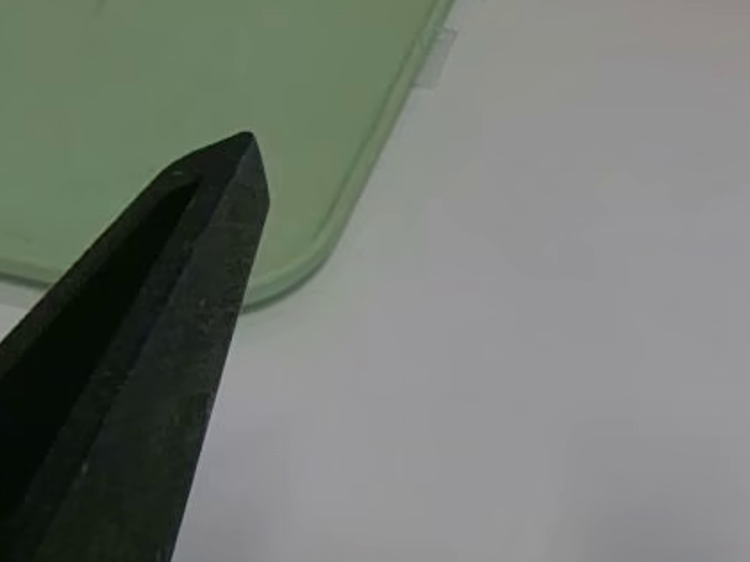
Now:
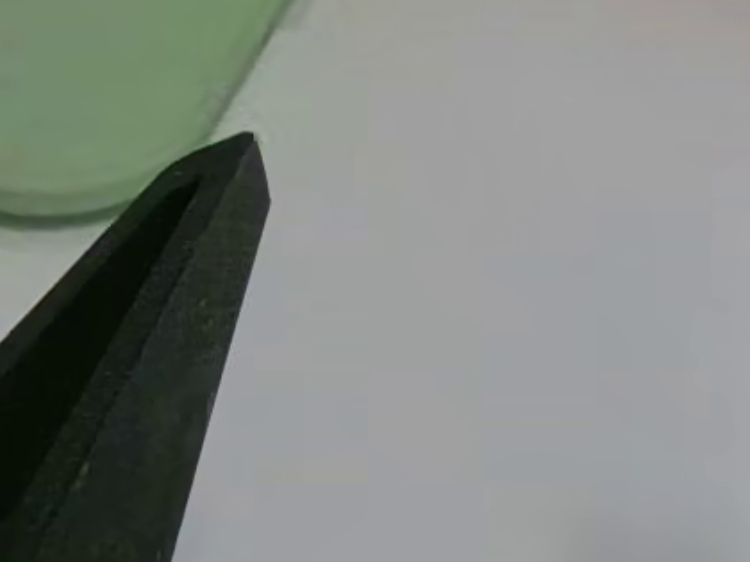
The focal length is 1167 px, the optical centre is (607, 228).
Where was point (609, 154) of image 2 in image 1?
[732, 222]
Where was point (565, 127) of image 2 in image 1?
[689, 192]
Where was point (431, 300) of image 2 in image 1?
[552, 396]
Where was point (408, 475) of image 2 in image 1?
out of view
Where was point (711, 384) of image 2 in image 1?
out of view
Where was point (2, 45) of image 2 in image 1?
[161, 123]
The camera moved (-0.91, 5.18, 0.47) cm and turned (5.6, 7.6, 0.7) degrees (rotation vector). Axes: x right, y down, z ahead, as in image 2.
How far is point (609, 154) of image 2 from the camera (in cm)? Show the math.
In image 1: (732, 222)
Lens distortion: small
Without the rotation = (732, 222) rotated by (-5.6, -7.6, -0.7) degrees = (577, 336)
Disparity in y = 336 − 154 = 182 px
Pixels from centre = 336 − 228 = 108 px
Depth = (focal length × move down − pixels from centre × move ahead) ÷ disparity = (1167 × 5.18 − 108 × 0.47) ÷ 182 = (6045.06 − 50.76) ÷ 182 = 5994.3 ÷ 182 = 32.9 cm
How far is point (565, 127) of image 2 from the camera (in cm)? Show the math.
In image 1: (689, 192)
Lens distortion: small
Without the rotation = (689, 192) rotated by (-5.6, -7.6, -0.7) degrees = (534, 306)
Disparity in y = 306 − 127 = 179 px
Pixels from centre = 306 − 228 = 78 px
Depth = (focal length × move down − pixels from centre × move ahead) ÷ disparity = (1167 × 5.18 − 78 × 0.47) ÷ 179 = (6045.06 − 36.66) ÷ 179 = 6008.4 ÷ 179 = 33.6 cm
